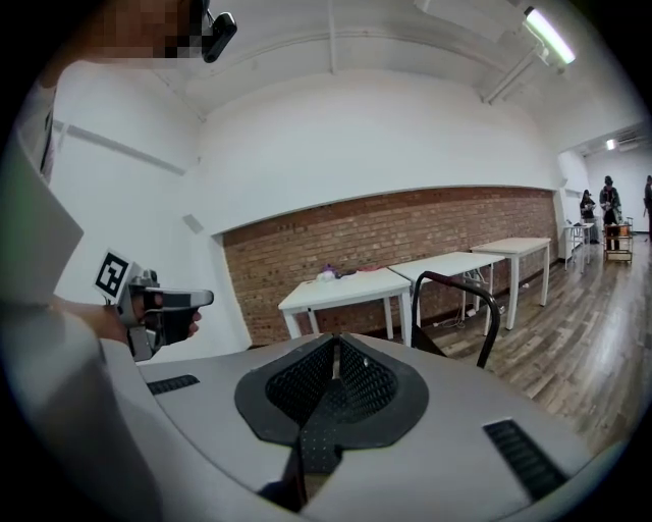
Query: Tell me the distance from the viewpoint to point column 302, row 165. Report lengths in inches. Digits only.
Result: 48.2
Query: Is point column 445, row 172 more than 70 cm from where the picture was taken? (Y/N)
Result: Y
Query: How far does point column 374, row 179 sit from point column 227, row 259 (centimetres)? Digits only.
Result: 169.3
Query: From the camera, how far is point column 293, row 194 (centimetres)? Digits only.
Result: 125.8
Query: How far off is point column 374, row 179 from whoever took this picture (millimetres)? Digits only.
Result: 1216
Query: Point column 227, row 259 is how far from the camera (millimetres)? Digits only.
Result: 1501
